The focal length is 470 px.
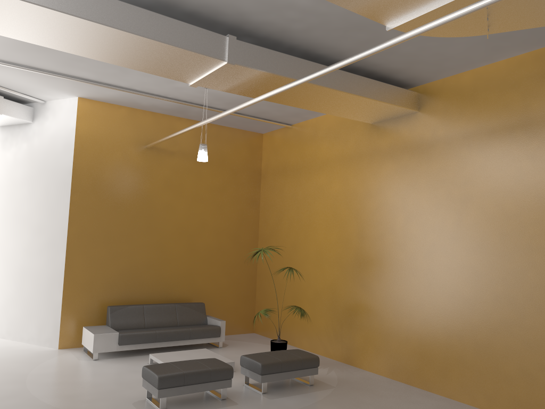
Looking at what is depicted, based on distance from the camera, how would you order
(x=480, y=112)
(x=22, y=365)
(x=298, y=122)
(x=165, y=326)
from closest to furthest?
(x=480, y=112)
(x=22, y=365)
(x=165, y=326)
(x=298, y=122)

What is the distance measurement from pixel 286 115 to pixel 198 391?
5.45 meters

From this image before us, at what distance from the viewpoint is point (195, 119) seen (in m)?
9.80

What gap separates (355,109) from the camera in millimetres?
7166

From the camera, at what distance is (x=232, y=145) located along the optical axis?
10382 mm

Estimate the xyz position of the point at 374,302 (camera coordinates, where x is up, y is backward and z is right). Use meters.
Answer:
(-1.59, -7.64, 1.66)

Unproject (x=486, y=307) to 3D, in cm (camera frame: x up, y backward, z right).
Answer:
(-132, -607, 275)

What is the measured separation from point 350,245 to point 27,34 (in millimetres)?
5684

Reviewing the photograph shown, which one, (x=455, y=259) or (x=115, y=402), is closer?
(x=115, y=402)

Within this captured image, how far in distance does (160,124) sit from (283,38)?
4392mm

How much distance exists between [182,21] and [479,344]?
535cm

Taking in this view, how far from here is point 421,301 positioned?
6900 millimetres

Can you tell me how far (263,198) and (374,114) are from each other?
3.89m

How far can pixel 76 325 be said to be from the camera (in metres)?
8.41

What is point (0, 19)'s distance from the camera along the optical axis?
180 inches

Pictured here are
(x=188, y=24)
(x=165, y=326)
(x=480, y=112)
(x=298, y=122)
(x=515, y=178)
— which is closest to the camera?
(x=188, y=24)

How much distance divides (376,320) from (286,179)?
3.64 metres

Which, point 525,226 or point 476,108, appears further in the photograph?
point 476,108

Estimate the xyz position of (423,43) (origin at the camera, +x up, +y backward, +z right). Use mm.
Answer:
(1967, -5768, 1844)

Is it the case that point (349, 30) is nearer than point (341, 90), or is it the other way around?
point (349, 30)

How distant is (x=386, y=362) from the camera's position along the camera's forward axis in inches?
289

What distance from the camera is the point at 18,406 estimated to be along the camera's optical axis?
214 inches

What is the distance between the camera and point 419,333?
688 cm
